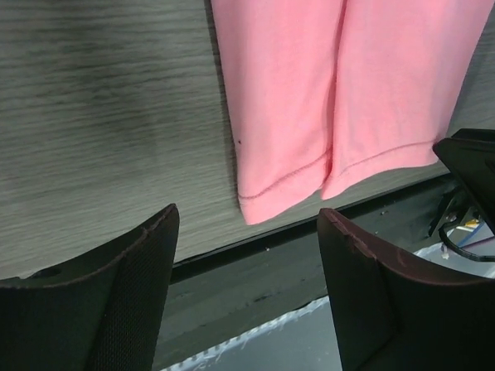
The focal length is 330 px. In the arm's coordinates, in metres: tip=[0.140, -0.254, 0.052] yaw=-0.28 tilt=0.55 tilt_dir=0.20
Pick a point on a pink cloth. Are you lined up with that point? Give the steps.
Pink cloth: at (344, 66)
Going straight down, the gripper lands at: (214, 168)
Gap right in the image ≈ 0.076 m
Gap up in the image ≈ 0.046 m
Image right, in the arm's axes = (cos(yaw), sin(yaw)) = (cos(-0.28), sin(-0.28)) = (0.961, -0.276)
Image up, in the arm's axes = (-sin(yaw), cos(yaw)) = (0.276, 0.961)
Move = gap right * image right + gap up * image up = 0.076 * (0.961, -0.276) + 0.046 * (0.276, 0.961) = (0.086, 0.023) m
Target = tip + move = (0.140, -0.254) + (0.086, 0.023) = (0.226, -0.231) m
Length of the move = sqrt(0.086^2 + 0.023^2) = 0.089 m
Lined up (within 0.02 m)? 0.089 >= 0.02, so no
